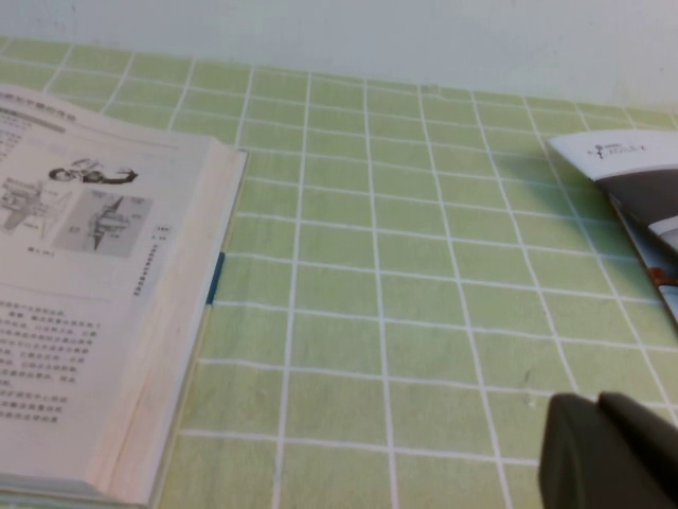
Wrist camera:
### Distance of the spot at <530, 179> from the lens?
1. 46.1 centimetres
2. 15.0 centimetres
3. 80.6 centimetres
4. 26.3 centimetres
1

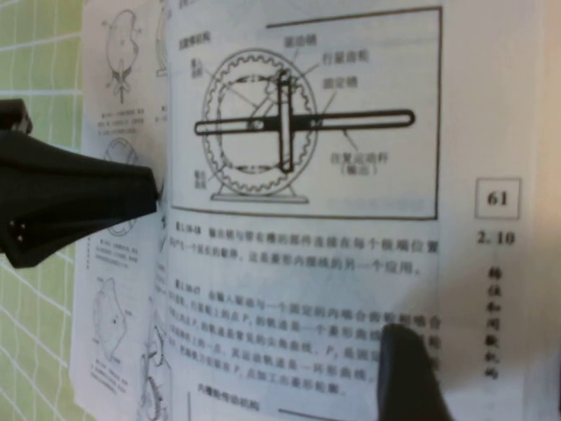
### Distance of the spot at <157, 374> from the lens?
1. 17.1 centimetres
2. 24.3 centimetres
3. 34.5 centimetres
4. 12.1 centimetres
2

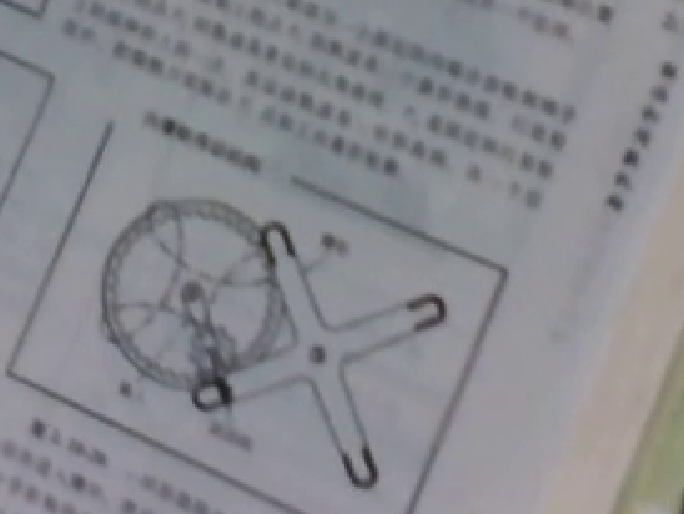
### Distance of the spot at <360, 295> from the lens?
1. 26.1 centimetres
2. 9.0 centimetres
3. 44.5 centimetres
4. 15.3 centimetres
1

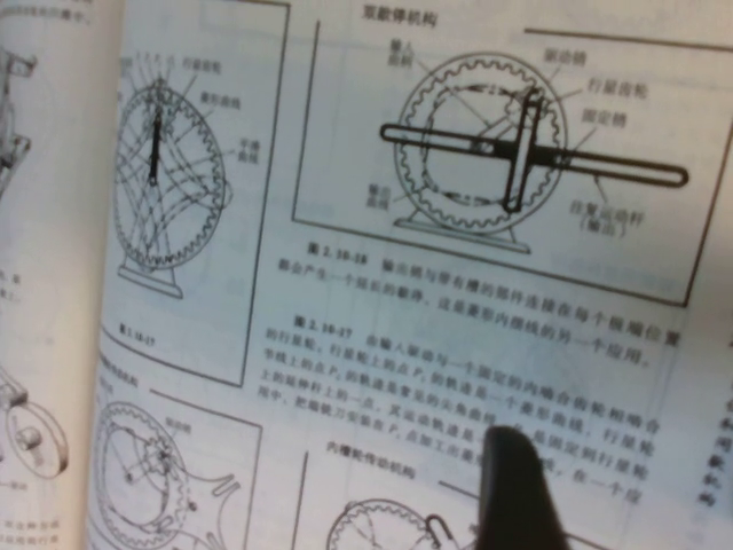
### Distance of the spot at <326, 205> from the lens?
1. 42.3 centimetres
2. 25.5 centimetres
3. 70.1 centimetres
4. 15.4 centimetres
4

